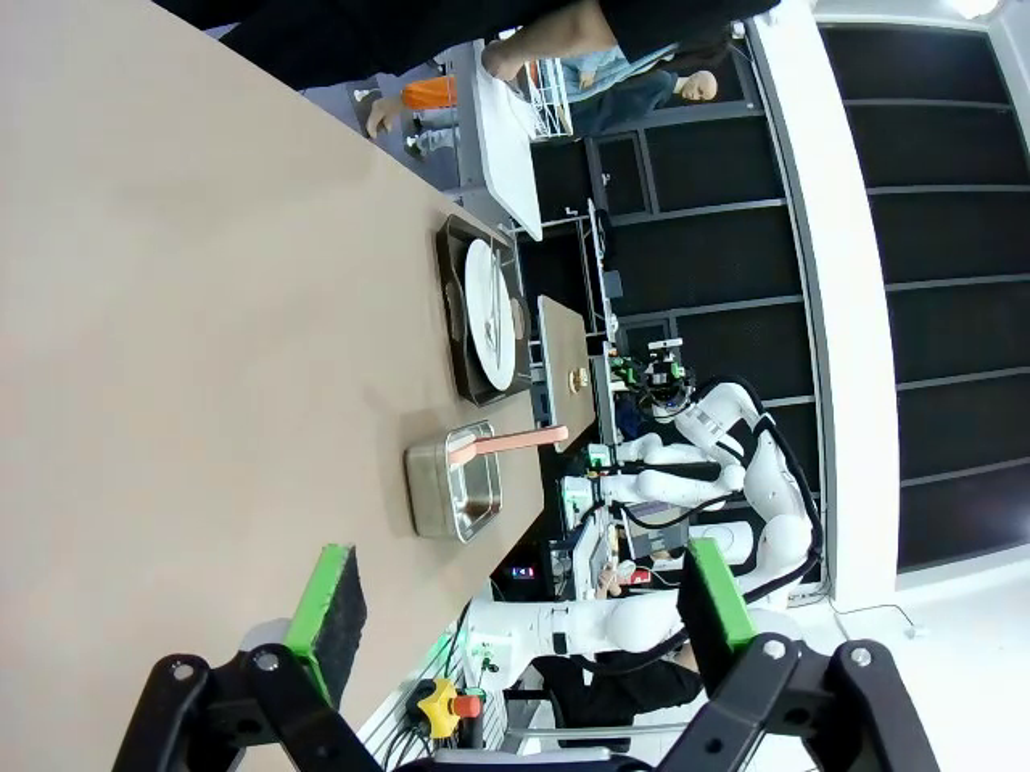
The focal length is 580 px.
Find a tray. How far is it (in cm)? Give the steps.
Location: (456, 234)
Edges: (474, 226), (499, 399)
Span in the image = sqrt((499 - 474)^2 + (399 - 226)^2) = 175 px
Physical span: about 29.5 cm
Depth = focal length * physical span / span in the image = 580 * 29.5 / 175 = 97.8 cm
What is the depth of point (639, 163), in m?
4.616
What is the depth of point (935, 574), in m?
3.740
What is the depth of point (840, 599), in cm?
390.7
